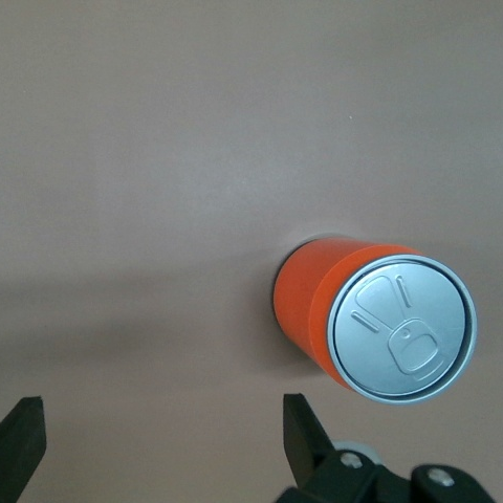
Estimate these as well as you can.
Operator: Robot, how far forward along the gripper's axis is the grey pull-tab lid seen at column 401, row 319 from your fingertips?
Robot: 0.257 metres
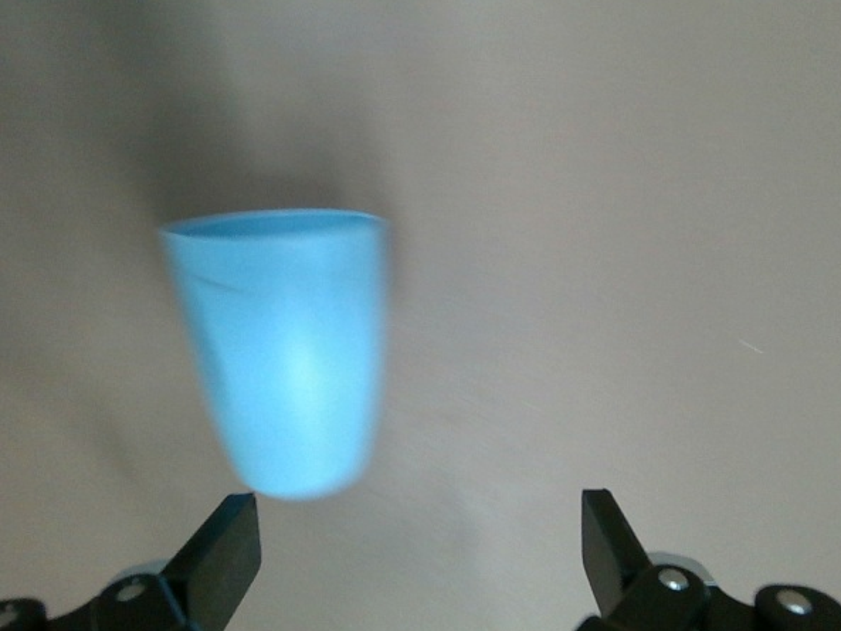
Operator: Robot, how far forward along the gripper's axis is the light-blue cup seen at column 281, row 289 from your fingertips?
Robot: 0.041 metres
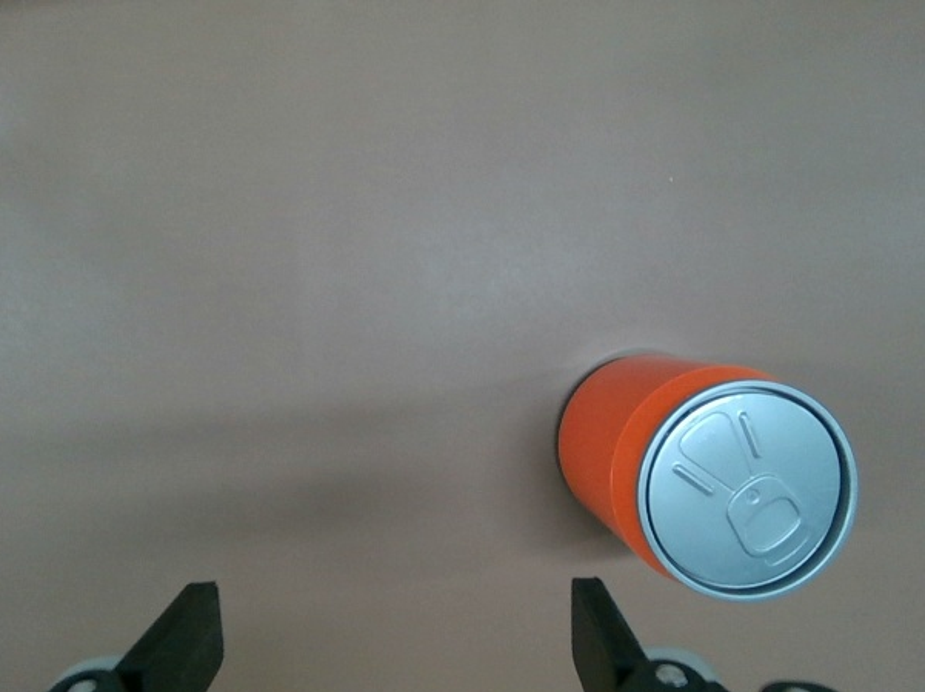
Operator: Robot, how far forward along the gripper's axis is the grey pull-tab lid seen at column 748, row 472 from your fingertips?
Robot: 0.257 metres
